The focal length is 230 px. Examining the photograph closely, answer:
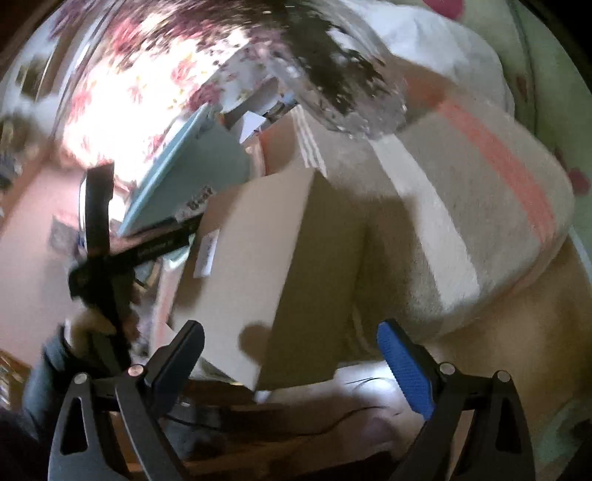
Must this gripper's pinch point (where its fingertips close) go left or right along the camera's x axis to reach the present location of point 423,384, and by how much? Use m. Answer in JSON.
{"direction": "right", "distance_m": 0.046}

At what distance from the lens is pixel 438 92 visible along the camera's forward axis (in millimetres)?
206

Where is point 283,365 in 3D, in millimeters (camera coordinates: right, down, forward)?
(-5, 64, 123)

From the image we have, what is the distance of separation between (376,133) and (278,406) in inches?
43.65

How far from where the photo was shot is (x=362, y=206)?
0.23 metres

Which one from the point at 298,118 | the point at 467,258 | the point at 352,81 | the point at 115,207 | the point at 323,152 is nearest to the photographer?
the point at 467,258

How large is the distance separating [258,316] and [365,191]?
0.18m

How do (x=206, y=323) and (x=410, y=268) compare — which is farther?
(x=410, y=268)

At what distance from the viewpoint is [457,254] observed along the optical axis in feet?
0.47

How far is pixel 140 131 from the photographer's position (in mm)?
905

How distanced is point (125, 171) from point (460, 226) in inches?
62.24

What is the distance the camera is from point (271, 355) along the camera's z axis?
0.12 metres

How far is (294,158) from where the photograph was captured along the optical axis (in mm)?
355

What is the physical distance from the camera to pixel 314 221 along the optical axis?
0.472 feet

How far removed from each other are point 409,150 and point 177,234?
0.25 meters

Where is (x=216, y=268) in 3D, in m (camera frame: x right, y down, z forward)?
(-0.056, 0.009, 0.163)

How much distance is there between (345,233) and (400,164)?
0.385ft

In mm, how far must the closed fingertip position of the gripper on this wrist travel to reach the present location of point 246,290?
34

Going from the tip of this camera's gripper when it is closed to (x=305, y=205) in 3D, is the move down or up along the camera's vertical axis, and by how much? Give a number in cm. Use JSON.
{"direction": "up", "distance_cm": 6.8}

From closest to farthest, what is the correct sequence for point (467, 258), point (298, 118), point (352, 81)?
point (467, 258) → point (352, 81) → point (298, 118)

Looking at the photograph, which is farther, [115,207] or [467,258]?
[115,207]

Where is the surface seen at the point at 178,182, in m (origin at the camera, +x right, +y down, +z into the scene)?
(-0.174, -0.114, 0.305)

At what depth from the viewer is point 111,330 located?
6.31 inches

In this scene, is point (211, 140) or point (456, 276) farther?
point (211, 140)

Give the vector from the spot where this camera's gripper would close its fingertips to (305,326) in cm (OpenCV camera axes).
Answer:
(0.7, 0.7, 0.8)

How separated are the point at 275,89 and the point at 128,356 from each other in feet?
3.78

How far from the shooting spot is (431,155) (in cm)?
18.8
